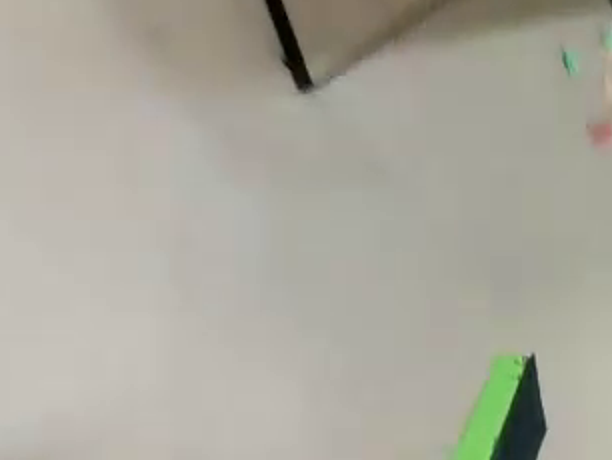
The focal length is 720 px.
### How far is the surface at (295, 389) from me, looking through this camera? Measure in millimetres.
411

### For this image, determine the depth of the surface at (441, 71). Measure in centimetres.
59.3

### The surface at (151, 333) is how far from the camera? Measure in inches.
14.3

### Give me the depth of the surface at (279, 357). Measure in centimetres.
41.1

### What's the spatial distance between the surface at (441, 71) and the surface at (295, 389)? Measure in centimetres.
31.4

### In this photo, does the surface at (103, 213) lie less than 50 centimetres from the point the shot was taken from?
Yes.

